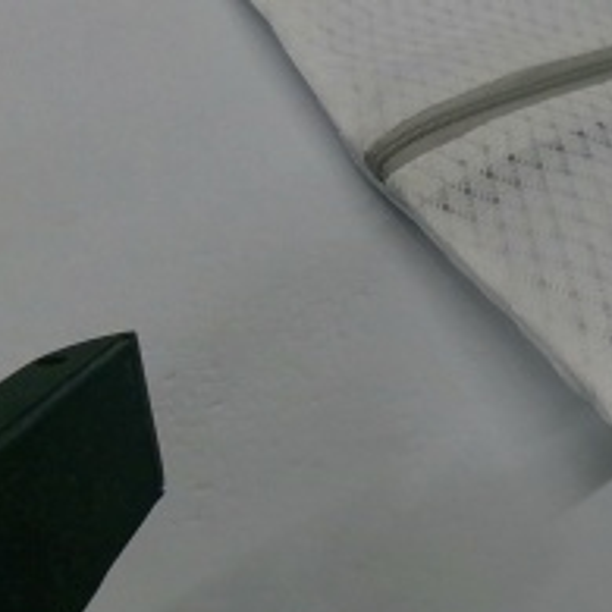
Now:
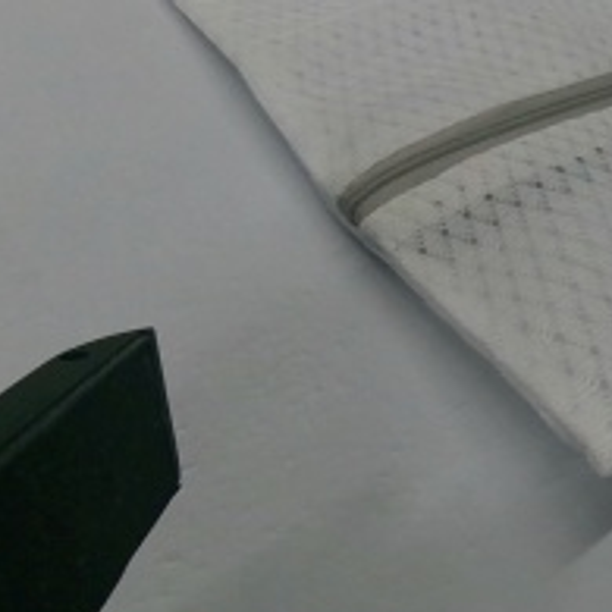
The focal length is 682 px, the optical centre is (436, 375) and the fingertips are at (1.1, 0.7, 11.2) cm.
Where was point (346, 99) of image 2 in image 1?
[374, 57]
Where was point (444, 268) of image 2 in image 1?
[465, 225]
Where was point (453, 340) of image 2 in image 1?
[471, 294]
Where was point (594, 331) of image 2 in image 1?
[607, 289]
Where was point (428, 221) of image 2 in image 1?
[452, 179]
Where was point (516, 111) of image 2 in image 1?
[539, 76]
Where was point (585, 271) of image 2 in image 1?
[601, 233]
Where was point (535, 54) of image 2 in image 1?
[561, 20]
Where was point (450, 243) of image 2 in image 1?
[472, 201]
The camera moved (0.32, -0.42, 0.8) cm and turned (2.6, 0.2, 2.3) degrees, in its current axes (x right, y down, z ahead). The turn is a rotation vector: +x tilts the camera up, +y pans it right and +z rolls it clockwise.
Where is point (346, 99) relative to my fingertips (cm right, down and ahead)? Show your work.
In image 1: (374, 57)
Lens distortion: small
Without the rotation = (374, 57) rotated by (-2.6, -0.2, -2.3) degrees = (361, 97)
Shift in x = 361 - 346 = 15 px
Pixels from centre = 361 - 436 = -75 px
Depth = (focal length · move right - pixels from centre · move ahead) / shift = (682 · 0.32 - (-75) · 0.8) / 15 = (218.24 - (-60)) / 15 = 278.24 / 15 = 18.5 cm
Right of the camera = (x - centre x) · depth / focal length = (346 - 436) · 18.5 / 682 = -2.4 cm
Down from the camera = (y - centre y) · depth / focal length = (99 - 375) · 18.5 / 682 = -7.5 cm
Offset = (right, down, depth) - fingertips = (-2.4, -7.5, 18.5) - (1.1, 0.7, 11.2) = (-3.5, -8.2, 7.3) cm
Would closing now pinch that exact spot? no
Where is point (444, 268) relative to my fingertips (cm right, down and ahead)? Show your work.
In image 1: (465, 225)
Lens distortion: small
Without the rotation = (465, 225) rotated by (-2.6, -0.2, -2.3) degrees = (457, 256)
Shift in x = 457 - 444 = 13 px
Pixels from centre = 457 - 436 = 21 px
Depth = (focal length · move right - pixels from centre · move ahead) / shift = (682 · 0.32 - 21 · 0.8) / 13 = (218.24 - 16.8) / 13 = 201.44 / 13 = 15.5 cm
Right of the camera = (x - centre x) · depth / focal length = (444 - 436) · 15.5 / 682 = 0.2 cm
Down from the camera = (y - centre y) · depth / focal length = (268 - 375) · 15.5 / 682 = -2.4 cm
Offset = (right, down, depth) - fingertips = (0.2, -2.4, 15.5) - (1.1, 0.7, 11.2) = (-0.9, -3.1, 4.3) cm
Would closing now pinch that exact spot? no
